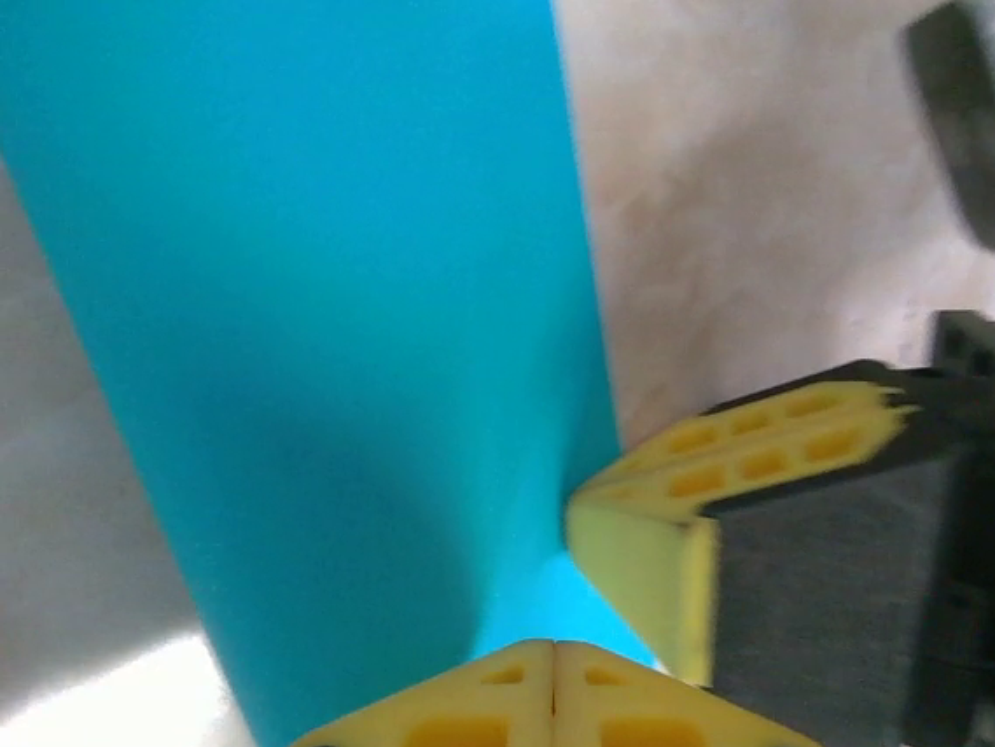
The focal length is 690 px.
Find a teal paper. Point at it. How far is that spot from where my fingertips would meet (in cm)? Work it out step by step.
Where the fingertips would meet: at (554, 676), depth ~ 9.4 cm
Teal paper: at (305, 210), depth ~ 9.8 cm
Ahead = object depth - fingertip depth = 9.8 - 9.4 = 0.4 cm
Right of the fingertips ~ -3.6 cm
Down from the fingertips ~ -6.5 cm
Distance = sqrt(ahead**2 + right**2 + down**2) = sqrt(0.4**2 + (-3.6)**2 + (-6.5)**2) = 7.4 cm
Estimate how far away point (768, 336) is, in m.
0.173
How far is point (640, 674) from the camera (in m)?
0.081
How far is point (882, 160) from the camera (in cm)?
19.0
